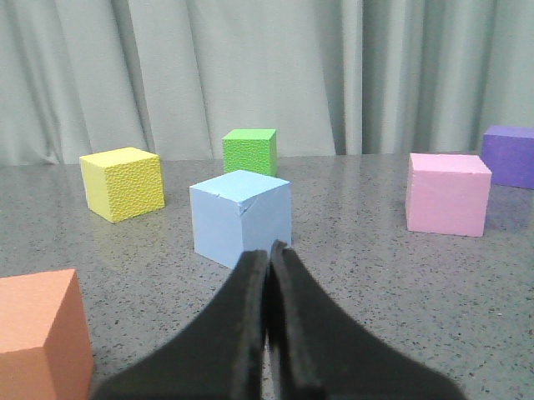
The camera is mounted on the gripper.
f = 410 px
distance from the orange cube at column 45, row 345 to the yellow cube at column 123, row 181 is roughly twenty-seven centimetres
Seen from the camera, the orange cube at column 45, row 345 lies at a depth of sixteen centimetres.
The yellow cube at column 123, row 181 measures eight centimetres across.
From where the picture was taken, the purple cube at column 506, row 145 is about forty-eight centimetres away.
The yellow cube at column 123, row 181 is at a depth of forty-one centimetres.
